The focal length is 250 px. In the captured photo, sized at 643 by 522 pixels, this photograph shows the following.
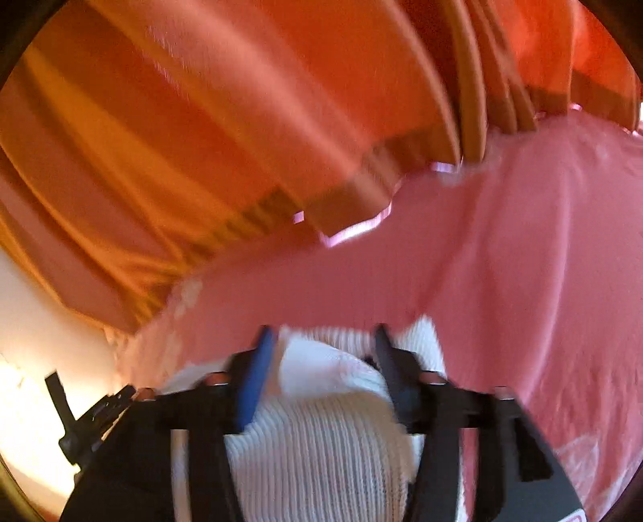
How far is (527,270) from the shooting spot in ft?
0.594

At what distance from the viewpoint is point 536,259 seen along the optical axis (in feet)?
0.591

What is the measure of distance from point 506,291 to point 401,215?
17.3 centimetres

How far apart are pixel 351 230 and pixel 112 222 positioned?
436 millimetres

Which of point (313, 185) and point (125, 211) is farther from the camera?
point (125, 211)

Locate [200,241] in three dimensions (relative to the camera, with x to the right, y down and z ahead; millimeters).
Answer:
(-233, -54, 434)

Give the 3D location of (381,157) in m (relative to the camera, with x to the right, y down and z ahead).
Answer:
(0.078, -0.150, 0.301)

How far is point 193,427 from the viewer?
0.056m

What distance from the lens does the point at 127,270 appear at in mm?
423

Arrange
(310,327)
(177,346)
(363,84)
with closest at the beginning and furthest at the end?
(363,84), (310,327), (177,346)

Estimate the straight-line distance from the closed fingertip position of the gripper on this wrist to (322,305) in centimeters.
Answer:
17.8

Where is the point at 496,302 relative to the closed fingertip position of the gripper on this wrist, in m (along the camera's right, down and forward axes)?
(0.160, -0.006, 0.059)

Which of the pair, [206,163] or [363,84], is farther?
[206,163]

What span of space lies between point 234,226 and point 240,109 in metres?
0.245

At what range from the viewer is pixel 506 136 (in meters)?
0.255

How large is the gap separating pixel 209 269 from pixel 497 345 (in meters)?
0.507

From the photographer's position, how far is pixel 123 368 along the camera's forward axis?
1.664 ft

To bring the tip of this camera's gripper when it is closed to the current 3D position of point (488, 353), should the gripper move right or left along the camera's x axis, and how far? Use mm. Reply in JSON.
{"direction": "right", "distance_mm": 141}

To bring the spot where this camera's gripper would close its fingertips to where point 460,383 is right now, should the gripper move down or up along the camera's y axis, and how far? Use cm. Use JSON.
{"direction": "down", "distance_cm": 5.9}

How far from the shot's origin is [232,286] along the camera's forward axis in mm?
430

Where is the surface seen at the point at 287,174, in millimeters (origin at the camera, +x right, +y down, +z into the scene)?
(-39, -107, 264)

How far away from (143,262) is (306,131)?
42.7 cm

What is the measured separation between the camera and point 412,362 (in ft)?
0.298

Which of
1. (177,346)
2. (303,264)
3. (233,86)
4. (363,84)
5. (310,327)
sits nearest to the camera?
(233,86)

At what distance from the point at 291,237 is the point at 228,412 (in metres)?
0.364

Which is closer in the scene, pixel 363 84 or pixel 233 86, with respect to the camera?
pixel 233 86

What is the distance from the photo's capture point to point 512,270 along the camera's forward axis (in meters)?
0.192
